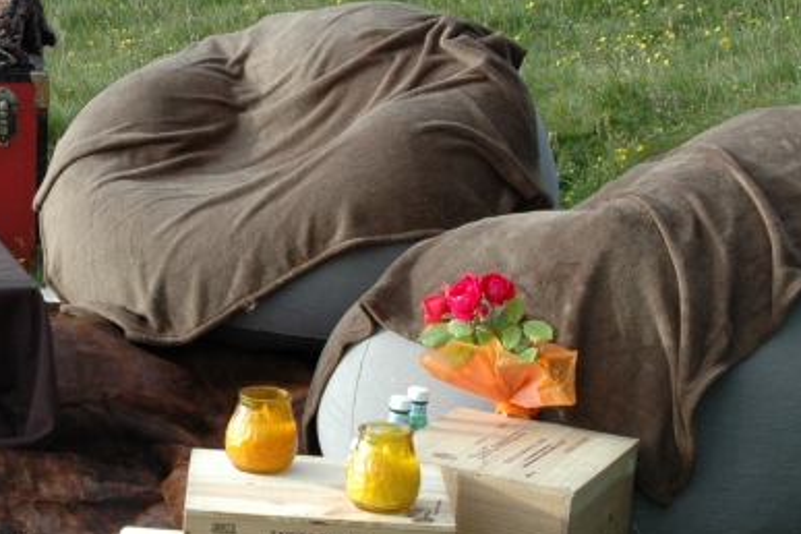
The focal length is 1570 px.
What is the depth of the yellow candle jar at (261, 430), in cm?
273.4
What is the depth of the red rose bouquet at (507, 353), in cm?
316.2
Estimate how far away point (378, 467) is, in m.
2.582
